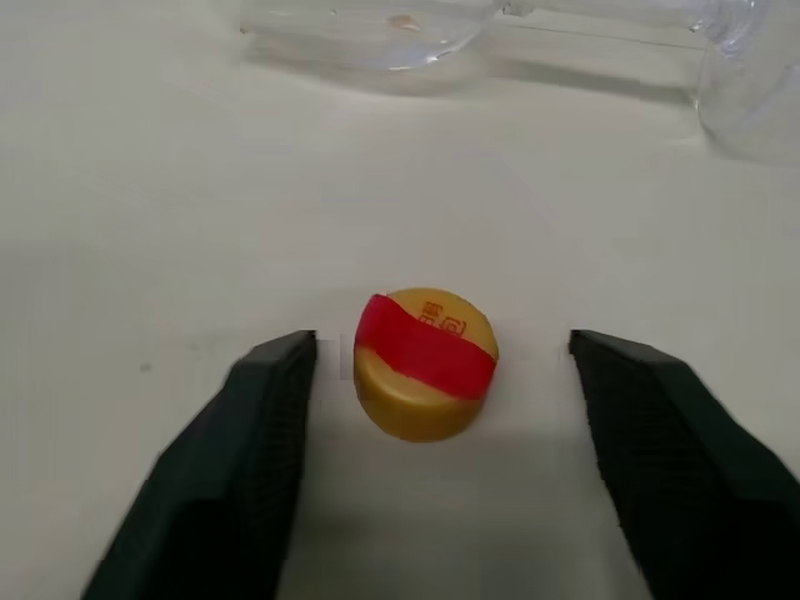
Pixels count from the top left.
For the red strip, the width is 0.4 inches.
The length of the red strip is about 1.1 inches.
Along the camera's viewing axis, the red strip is 3.5 inches out.
